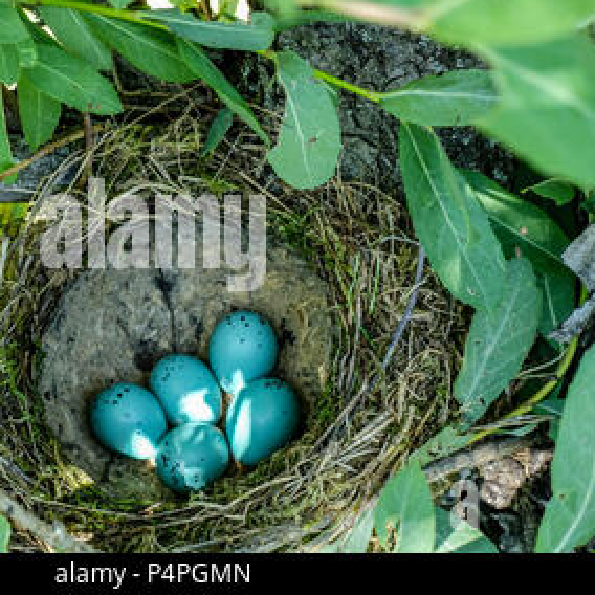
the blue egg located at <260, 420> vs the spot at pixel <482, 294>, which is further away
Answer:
The blue egg located at <260, 420>
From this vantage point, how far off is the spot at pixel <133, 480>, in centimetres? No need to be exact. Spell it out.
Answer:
Forty-two centimetres
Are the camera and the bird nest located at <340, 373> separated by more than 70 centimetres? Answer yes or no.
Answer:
No
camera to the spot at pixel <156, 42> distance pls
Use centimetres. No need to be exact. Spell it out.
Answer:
Thirty-two centimetres
